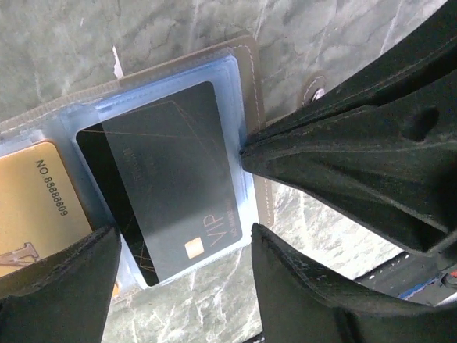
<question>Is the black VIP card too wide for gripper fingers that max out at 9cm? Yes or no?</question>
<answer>no</answer>
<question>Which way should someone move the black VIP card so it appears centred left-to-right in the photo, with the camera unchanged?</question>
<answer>right</answer>
